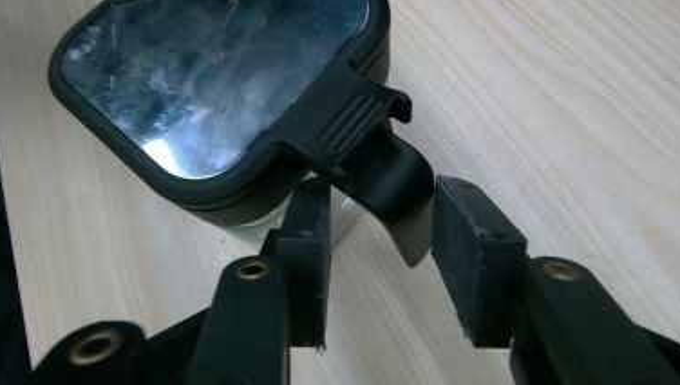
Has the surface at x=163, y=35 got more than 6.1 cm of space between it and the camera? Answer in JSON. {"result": true}
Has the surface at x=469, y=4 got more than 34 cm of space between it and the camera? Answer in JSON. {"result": false}
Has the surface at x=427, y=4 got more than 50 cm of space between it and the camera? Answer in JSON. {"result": false}
